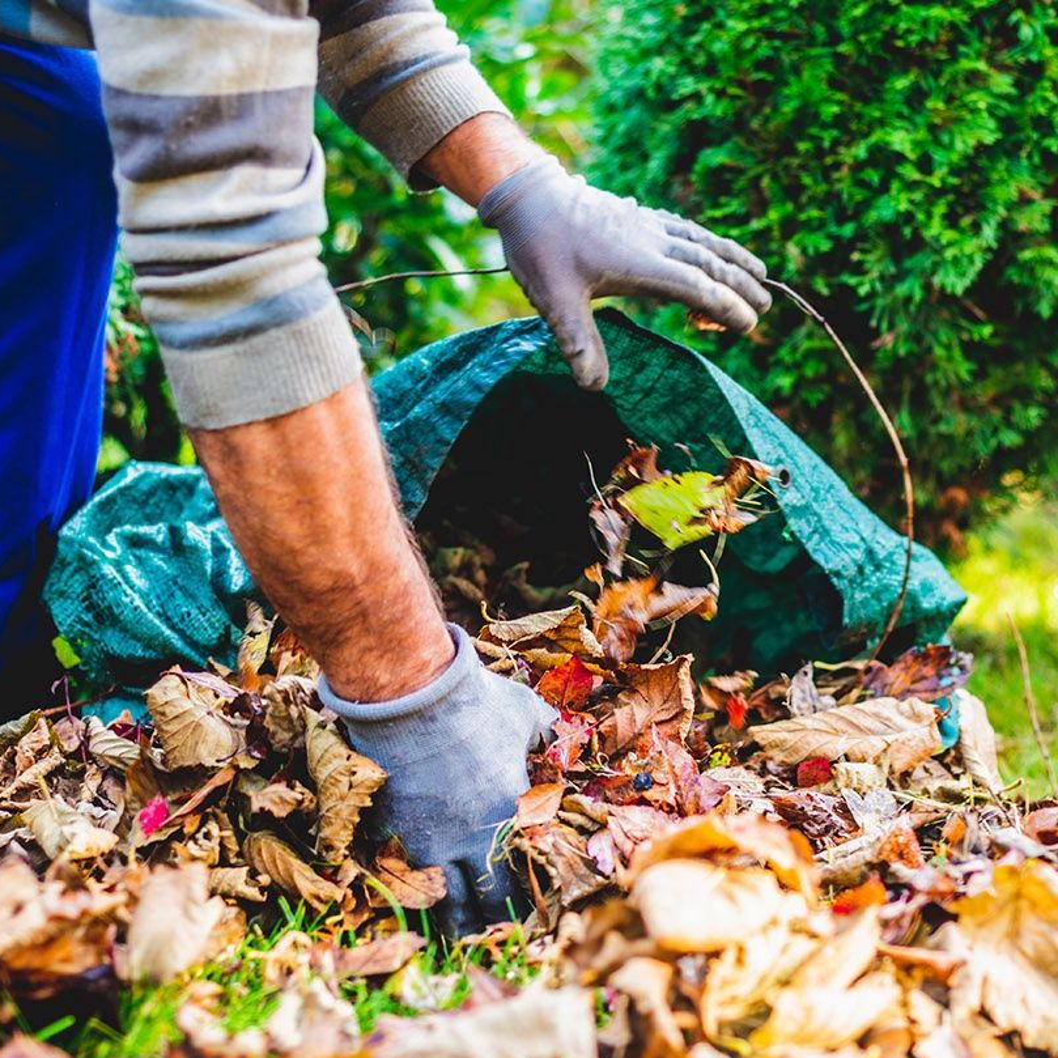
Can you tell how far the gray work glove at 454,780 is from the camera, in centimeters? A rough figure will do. 116 centimeters.
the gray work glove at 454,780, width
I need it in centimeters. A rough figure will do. 9 centimeters.
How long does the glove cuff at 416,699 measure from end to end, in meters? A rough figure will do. 0.09 meters.
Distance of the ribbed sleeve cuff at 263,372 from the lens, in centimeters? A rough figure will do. 105 centimeters.
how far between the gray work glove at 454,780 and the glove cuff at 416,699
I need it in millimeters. 60 millimeters.
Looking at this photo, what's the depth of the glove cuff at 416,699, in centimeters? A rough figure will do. 114 centimeters.
